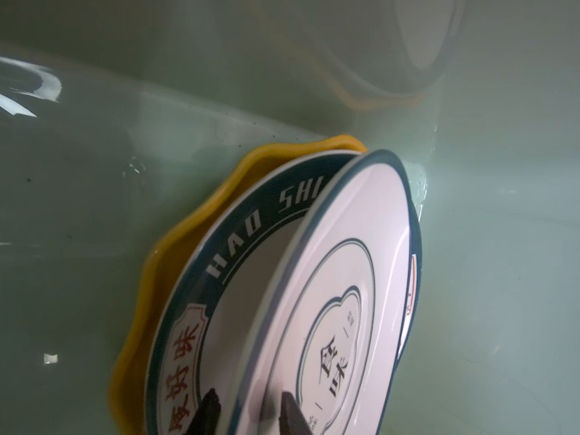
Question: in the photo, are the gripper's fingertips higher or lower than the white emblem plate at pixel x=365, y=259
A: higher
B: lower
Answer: B

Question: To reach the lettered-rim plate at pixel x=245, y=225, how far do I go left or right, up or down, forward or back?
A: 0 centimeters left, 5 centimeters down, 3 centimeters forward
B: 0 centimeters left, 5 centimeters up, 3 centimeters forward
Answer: B

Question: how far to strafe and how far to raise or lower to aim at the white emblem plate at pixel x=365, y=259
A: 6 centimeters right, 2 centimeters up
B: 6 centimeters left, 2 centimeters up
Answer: A

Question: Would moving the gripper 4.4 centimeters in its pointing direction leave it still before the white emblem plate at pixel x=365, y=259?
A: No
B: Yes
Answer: B

